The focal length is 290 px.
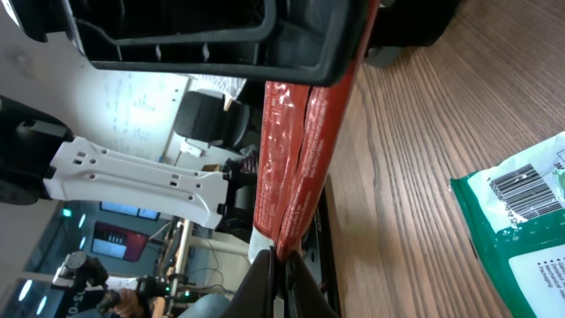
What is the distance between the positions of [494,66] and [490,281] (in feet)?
0.642

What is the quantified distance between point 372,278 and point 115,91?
3.214 meters

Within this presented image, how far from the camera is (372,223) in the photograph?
14.06 inches

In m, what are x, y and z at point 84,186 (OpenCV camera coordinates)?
(-0.217, 0.031, 0.315)

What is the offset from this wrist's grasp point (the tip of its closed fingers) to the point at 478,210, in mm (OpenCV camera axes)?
(163, 8, 136)

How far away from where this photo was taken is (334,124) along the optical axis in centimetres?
6.4

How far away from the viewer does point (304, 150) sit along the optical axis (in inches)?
2.74

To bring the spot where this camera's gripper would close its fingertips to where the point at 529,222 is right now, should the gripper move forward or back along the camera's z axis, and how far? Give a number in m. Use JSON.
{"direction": "forward", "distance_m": 0.106}

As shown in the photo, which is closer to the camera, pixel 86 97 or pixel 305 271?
pixel 305 271

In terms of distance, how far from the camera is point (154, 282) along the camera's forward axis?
4.406ft

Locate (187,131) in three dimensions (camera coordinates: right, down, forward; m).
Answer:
(-0.873, -0.260, 2.714)

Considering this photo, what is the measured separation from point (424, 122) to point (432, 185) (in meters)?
0.079

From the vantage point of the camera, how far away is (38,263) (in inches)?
130.31

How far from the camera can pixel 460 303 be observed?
0.783 feet

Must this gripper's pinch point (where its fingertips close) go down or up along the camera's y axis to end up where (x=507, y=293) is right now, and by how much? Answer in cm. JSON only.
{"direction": "down", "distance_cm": 6.0}

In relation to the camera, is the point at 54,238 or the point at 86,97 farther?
the point at 54,238

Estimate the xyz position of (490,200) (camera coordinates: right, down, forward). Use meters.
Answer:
(0.168, 0.033, 0.226)

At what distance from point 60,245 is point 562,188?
4503mm

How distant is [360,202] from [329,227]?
0.244ft

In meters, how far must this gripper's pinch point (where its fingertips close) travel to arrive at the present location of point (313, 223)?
0.346

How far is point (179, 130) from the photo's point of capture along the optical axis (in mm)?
2745

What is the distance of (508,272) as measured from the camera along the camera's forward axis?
203 mm

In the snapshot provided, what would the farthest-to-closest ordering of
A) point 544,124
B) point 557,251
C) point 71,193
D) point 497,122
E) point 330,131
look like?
point 71,193 > point 497,122 > point 544,124 > point 557,251 > point 330,131

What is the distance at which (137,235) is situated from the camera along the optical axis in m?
2.016

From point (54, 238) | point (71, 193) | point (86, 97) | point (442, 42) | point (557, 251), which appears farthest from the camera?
point (54, 238)

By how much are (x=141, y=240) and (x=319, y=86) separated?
2302mm

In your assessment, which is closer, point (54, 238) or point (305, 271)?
point (305, 271)
